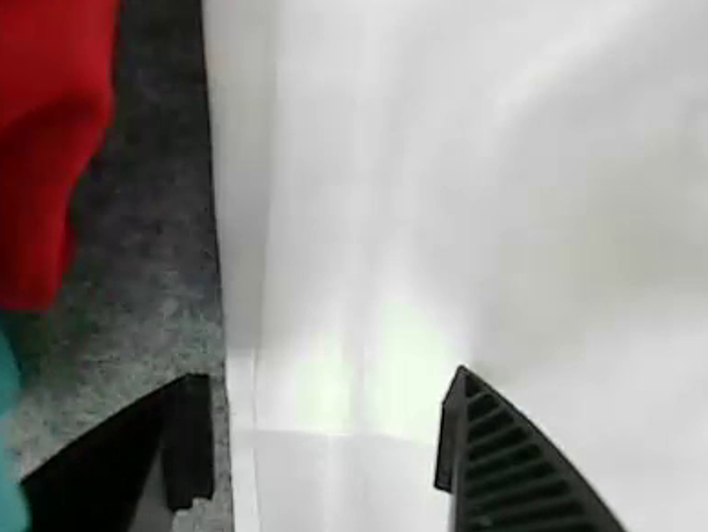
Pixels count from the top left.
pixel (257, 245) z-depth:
0.146 meters
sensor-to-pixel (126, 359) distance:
0.152 meters
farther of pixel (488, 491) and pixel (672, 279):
pixel (672, 279)
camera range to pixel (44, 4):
0.102 meters
